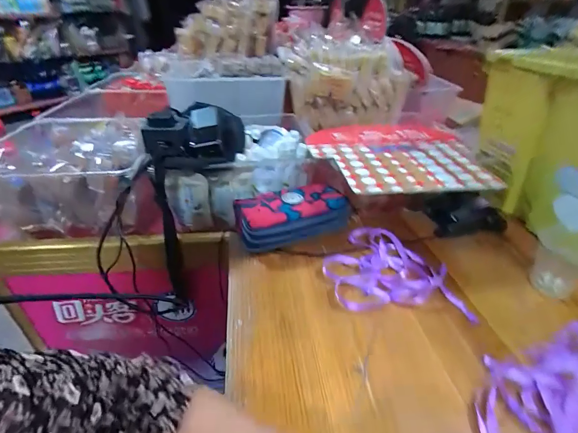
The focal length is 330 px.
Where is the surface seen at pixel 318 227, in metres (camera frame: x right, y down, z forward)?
(0.046, 0.018, 0.513)

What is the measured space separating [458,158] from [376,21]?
2.454 ft

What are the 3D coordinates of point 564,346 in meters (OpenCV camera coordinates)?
(0.284, 0.134, 0.341)

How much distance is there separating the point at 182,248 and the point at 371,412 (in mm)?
405

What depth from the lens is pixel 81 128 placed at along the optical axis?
0.72 meters

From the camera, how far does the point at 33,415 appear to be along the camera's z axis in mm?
204

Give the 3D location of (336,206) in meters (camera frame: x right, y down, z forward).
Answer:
(0.077, -0.016, 0.537)

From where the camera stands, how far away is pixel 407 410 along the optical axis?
0.989ft

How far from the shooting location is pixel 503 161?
1.869 feet

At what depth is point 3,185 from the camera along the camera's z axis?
55.3 cm

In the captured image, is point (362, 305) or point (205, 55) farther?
point (205, 55)

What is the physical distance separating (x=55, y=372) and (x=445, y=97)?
4.132 ft

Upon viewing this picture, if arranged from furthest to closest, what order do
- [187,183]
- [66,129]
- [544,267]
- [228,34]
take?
[228,34] > [66,129] > [187,183] > [544,267]

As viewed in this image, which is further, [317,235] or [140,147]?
[140,147]

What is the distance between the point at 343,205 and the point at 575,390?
0.35 metres

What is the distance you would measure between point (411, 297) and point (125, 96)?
135.4 centimetres

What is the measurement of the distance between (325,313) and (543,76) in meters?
0.48

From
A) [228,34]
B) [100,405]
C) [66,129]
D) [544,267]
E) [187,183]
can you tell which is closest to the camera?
[100,405]

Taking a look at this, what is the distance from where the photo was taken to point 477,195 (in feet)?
1.92

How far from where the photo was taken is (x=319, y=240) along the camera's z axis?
19.81 inches

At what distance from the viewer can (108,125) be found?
0.71 meters

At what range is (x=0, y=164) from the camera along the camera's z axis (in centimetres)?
56.6

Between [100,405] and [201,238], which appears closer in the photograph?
[100,405]
